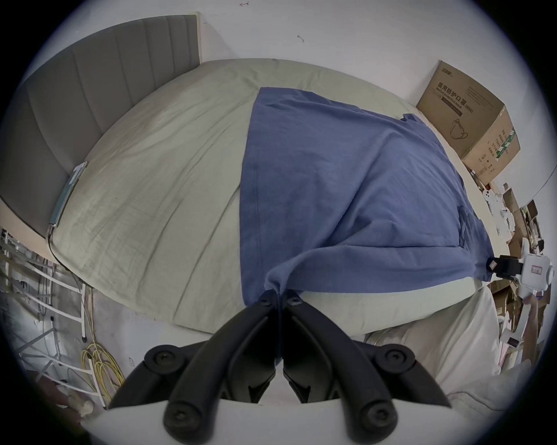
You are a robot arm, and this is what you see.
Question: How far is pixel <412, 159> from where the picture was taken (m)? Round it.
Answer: 0.27 m

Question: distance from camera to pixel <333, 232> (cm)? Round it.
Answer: 17 cm

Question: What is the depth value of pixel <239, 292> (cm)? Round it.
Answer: 14 cm

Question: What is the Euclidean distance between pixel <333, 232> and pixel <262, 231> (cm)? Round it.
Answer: 8 cm

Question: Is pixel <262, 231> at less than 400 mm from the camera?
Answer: Yes

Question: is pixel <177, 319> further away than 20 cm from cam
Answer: No

